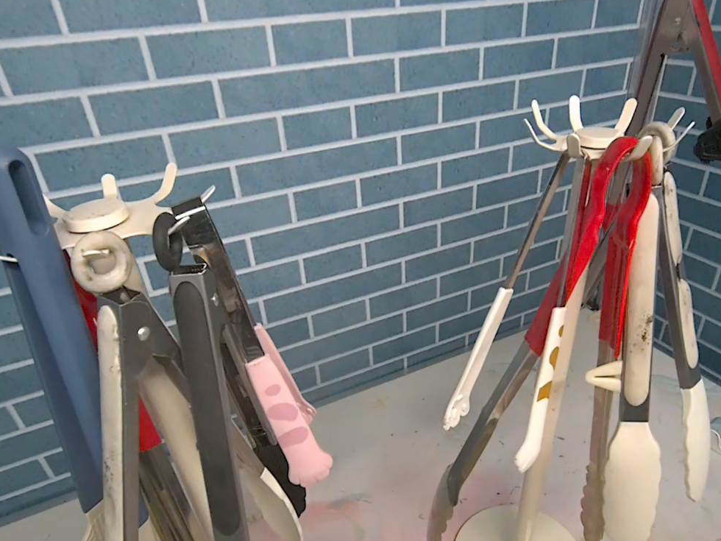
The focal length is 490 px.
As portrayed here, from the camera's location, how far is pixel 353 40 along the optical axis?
2.029 feet

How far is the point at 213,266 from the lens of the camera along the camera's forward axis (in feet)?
0.85

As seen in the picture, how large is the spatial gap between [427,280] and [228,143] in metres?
0.35

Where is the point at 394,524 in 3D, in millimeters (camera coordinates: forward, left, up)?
(533, -40, -276)

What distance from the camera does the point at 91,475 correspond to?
0.25 m

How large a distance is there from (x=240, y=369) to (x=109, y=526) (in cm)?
9.3

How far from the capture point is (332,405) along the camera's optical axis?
714 mm

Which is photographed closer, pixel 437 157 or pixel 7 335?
pixel 7 335

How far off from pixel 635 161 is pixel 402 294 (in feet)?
1.73

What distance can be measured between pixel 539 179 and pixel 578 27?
0.645ft

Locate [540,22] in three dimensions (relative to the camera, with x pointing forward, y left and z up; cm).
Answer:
(71.4, -24.7, 30.6)

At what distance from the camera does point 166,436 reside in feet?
0.86

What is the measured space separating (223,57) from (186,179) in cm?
12.6

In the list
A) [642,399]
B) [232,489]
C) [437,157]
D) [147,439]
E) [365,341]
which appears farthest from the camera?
[365,341]

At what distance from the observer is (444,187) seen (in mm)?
741

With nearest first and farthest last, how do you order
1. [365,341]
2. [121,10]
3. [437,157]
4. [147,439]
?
[147,439] → [121,10] → [437,157] → [365,341]

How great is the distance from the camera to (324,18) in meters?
0.60

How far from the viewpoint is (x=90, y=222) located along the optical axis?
0.23 meters

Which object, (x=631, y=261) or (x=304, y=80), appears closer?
(x=631, y=261)

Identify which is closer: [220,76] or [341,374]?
[220,76]

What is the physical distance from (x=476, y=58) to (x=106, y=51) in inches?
17.01

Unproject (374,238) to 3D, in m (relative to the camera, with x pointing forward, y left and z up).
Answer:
(0.721, -0.023, 0.035)

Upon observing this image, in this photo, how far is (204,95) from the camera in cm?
57.3
